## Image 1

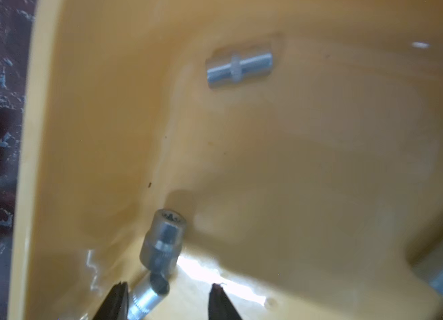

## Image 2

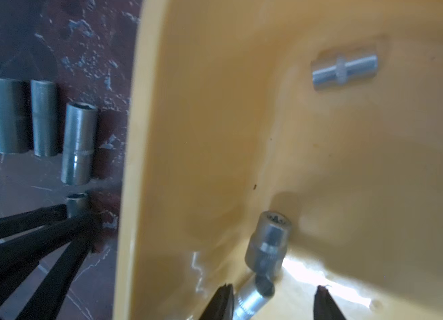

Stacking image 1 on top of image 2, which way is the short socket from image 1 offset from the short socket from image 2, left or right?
left
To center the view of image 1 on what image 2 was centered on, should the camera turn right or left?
left
